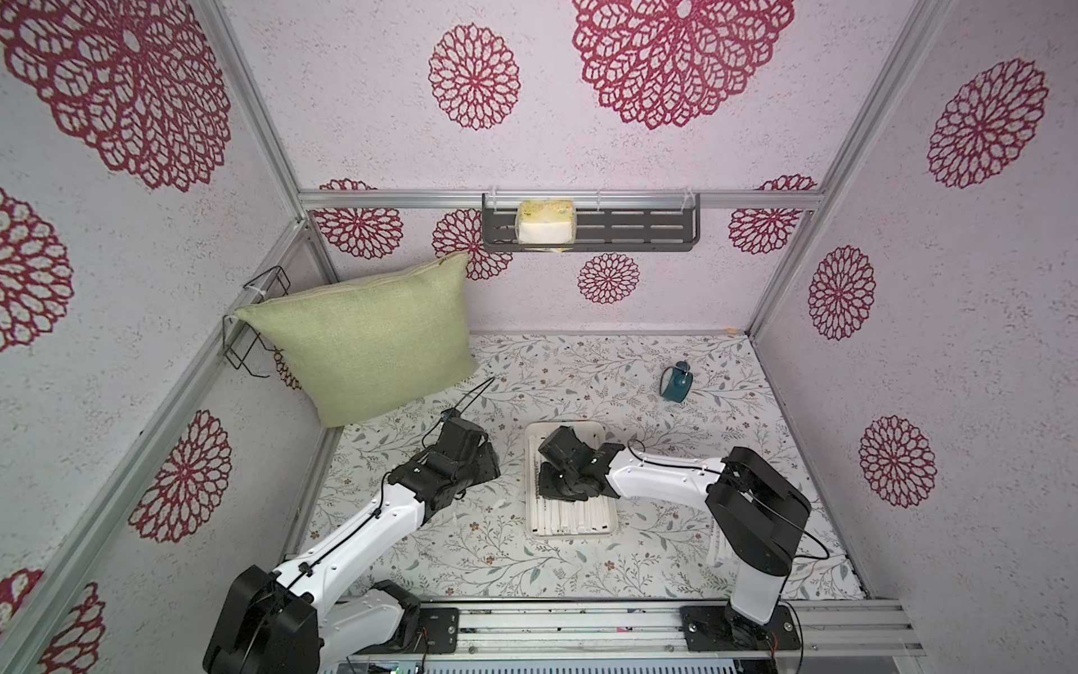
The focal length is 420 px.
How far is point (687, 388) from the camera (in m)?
1.037
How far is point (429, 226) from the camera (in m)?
1.018
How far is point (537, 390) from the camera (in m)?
1.110
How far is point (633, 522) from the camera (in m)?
0.885
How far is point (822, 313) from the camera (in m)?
0.998
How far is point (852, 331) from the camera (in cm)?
90.7
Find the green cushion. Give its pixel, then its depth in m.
(401, 335), 0.834 m
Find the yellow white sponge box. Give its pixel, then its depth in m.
(547, 225), 0.921 m
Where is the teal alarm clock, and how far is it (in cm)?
(681, 378), 102.3 cm
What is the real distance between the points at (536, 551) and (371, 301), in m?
0.596
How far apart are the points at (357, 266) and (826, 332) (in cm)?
117.8
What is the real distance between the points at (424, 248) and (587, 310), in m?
0.486
